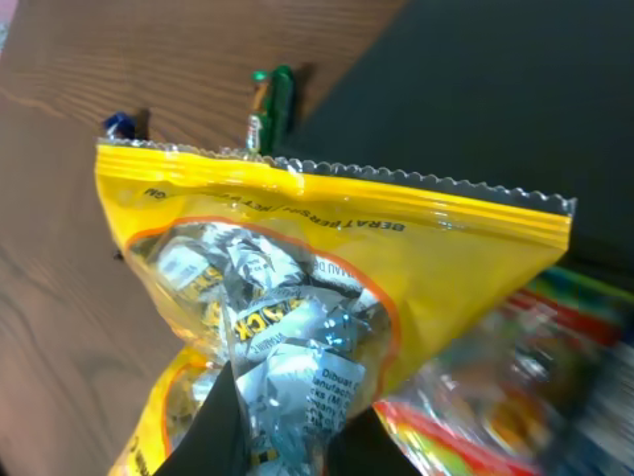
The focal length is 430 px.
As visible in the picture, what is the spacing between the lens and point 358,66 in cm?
28.3

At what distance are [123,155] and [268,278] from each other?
51 millimetres

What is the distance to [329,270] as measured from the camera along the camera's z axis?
0.268 feet

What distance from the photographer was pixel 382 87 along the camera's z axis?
0.891 feet

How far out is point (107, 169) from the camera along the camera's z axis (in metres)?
0.10

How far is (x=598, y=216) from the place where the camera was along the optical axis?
0.668 feet

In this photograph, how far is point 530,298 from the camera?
185 millimetres

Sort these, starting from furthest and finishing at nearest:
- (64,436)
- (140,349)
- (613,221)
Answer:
(64,436) > (140,349) > (613,221)

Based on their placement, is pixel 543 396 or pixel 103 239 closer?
pixel 543 396

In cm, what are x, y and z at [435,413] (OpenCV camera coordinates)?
(5.3, 8.0, 20.0)

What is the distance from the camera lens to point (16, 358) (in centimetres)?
45.8

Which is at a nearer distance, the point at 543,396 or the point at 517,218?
the point at 517,218

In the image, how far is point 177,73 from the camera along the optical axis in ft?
1.26

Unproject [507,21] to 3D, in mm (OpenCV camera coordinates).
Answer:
(102, -116, 238)

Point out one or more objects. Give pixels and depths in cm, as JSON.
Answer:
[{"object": "yellow snack bag", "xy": [309, 304], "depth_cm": 7.4}]

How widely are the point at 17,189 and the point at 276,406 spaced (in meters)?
0.61

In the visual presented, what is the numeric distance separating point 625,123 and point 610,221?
0.04 metres

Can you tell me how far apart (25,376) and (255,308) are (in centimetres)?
49.6
